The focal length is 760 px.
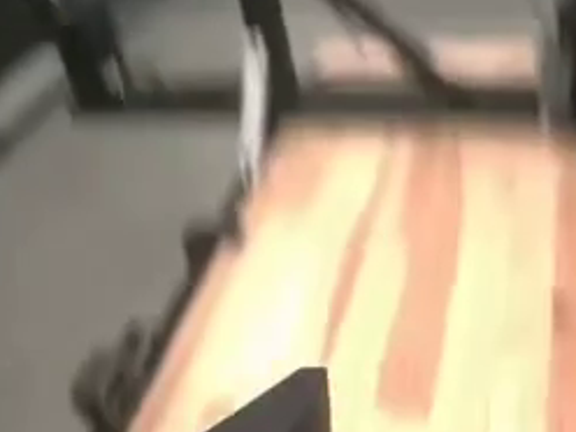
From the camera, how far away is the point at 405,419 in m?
0.556

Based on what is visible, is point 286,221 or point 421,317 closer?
point 421,317

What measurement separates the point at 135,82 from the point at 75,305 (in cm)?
115.1

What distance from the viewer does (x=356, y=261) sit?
707 millimetres

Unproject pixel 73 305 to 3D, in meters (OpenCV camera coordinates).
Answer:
(-0.535, 0.233, 2.038)

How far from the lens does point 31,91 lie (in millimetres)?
3074

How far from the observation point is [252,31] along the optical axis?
33.86 inches

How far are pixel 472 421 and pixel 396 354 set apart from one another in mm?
92

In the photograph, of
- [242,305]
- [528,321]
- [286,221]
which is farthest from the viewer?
[286,221]

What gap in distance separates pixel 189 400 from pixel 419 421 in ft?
0.609

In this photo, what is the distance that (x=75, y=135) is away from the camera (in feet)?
8.863

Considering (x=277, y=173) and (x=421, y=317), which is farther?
(x=277, y=173)

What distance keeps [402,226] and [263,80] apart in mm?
250

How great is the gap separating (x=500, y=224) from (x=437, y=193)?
0.080 m

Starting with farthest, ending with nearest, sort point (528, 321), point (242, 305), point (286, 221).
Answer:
point (286, 221) → point (242, 305) → point (528, 321)

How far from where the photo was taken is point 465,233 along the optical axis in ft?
2.318

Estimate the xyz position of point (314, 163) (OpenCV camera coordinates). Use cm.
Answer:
(3.3, -5.7, 84.2)

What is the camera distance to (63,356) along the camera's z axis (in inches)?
74.89

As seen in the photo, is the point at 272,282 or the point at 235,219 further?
the point at 235,219

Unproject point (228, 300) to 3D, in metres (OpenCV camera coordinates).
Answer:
(-0.050, 0.077, 0.697)

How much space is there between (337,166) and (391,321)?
0.244m

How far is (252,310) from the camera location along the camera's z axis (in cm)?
68.3

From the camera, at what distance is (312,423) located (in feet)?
0.296
